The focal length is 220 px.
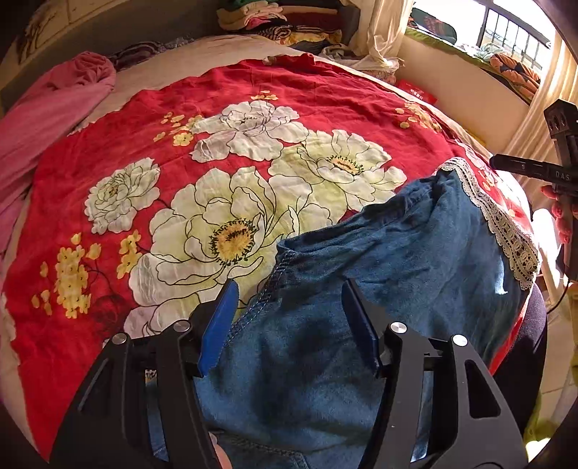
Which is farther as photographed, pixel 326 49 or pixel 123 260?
pixel 326 49

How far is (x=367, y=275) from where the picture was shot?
0.145 metres

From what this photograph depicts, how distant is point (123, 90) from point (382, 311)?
0.983 metres

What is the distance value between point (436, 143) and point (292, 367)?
0.358 metres

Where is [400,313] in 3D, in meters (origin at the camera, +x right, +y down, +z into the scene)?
(0.074, 0.055, 0.126)

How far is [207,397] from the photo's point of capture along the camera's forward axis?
0.097 m

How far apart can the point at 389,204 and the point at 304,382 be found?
15.2cm

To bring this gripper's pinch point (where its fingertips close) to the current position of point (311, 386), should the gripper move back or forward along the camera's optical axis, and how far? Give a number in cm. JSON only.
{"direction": "back", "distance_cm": 2.5}

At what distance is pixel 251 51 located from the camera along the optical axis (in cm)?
67.0

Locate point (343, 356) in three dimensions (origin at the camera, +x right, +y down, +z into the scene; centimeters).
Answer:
(3.3, 7.6, 11.4)

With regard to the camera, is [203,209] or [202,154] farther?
[202,154]

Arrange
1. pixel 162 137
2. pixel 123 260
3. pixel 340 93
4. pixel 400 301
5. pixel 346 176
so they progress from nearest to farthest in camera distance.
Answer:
1. pixel 400 301
2. pixel 123 260
3. pixel 346 176
4. pixel 162 137
5. pixel 340 93

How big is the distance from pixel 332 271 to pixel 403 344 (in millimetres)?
86

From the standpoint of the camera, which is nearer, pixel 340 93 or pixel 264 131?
pixel 264 131

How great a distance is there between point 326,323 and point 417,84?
1.837 meters

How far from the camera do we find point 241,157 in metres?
0.235

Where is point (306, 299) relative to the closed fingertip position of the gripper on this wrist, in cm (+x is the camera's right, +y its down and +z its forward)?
(1.2, 1.0, 0.8)

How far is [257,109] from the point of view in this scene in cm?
30.2

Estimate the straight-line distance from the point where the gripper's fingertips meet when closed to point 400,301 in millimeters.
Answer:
77

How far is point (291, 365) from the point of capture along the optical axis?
115 mm

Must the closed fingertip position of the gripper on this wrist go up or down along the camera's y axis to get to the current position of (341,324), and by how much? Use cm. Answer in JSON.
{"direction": "down", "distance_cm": 2.4}

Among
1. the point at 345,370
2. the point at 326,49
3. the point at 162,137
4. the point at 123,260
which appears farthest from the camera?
the point at 326,49

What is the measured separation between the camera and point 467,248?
0.524 feet

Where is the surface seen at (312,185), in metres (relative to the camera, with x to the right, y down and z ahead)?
(0.024, -0.045, 0.221)

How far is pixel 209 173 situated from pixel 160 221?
0.072 metres

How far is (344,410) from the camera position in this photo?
9.5 cm

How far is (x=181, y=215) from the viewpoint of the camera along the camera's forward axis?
19.1 cm
